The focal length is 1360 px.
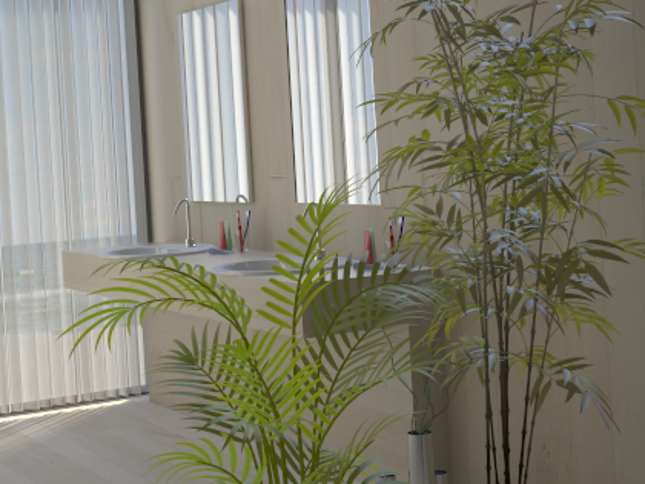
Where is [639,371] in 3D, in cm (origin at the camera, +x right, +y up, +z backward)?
(87, -35, -377)

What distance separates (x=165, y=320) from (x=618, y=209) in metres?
3.12

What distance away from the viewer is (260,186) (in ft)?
18.8

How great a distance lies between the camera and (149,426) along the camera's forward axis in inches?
241

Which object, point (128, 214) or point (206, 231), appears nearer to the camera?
point (206, 231)

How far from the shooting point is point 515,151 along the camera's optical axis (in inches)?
123

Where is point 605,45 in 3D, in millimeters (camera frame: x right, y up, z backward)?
(790, 548, -3762)

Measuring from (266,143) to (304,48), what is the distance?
1.71ft

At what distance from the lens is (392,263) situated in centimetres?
322

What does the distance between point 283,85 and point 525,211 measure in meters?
2.29

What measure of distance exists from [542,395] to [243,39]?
2900 mm

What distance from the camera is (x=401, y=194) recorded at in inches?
188

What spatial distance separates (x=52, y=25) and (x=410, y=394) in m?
2.90

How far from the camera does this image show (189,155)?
631 centimetres

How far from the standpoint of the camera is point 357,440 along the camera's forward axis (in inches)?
194

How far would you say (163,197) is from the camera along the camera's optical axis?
6.69 m

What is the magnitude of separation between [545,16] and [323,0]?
53.6 inches

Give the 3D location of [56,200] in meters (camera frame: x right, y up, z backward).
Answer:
(-1.28, 0.20, -6.55)

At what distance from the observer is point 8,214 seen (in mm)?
6386
